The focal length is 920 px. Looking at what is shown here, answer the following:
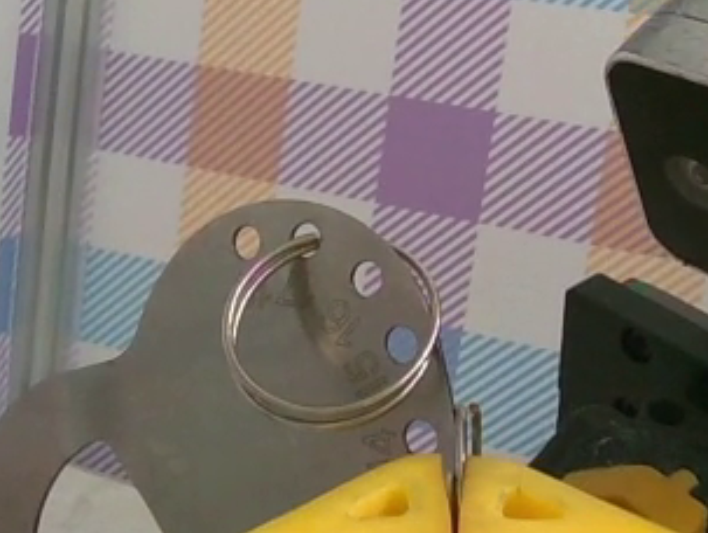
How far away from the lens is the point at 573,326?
0.541 feet

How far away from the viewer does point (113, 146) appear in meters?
0.833

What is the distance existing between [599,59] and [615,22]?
0.030 m

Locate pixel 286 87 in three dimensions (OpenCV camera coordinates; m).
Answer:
(-0.056, -0.149, 0.764)

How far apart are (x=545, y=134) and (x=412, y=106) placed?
11.0 cm

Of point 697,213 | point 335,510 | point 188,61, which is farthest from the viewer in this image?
point 188,61

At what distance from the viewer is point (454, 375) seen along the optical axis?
0.749 m

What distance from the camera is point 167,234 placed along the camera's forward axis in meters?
0.829

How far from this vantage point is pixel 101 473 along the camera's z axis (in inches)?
31.19

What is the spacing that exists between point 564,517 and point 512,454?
68.1cm

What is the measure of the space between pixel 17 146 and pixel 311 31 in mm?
277

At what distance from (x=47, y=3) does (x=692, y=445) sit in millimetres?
771

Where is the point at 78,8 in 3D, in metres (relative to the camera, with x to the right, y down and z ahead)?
(-0.236, -0.223, 0.795)

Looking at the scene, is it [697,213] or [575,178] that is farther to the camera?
[575,178]

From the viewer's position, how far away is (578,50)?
0.669 metres

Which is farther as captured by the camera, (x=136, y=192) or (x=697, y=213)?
(x=136, y=192)

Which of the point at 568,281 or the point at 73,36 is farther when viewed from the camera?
the point at 73,36

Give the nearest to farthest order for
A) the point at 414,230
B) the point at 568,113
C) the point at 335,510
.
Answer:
the point at 335,510 < the point at 568,113 < the point at 414,230

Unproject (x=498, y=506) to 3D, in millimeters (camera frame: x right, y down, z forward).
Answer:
(13, 21, 82)

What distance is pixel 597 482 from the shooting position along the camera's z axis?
5.24 inches

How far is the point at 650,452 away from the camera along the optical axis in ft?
0.451

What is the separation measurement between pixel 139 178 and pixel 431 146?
0.891 feet

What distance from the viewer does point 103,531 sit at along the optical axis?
2.329 ft
